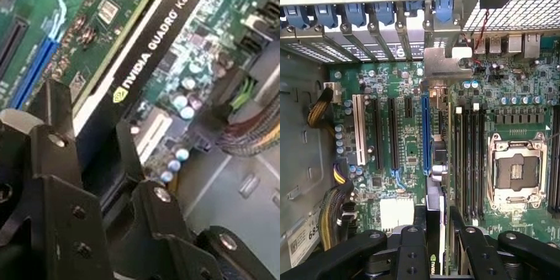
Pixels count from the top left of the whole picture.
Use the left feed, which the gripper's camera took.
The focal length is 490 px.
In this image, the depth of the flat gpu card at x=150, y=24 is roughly 5.1 inches.
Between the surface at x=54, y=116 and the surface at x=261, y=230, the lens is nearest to the surface at x=54, y=116.
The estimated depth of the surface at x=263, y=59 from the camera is 12.0 inches.
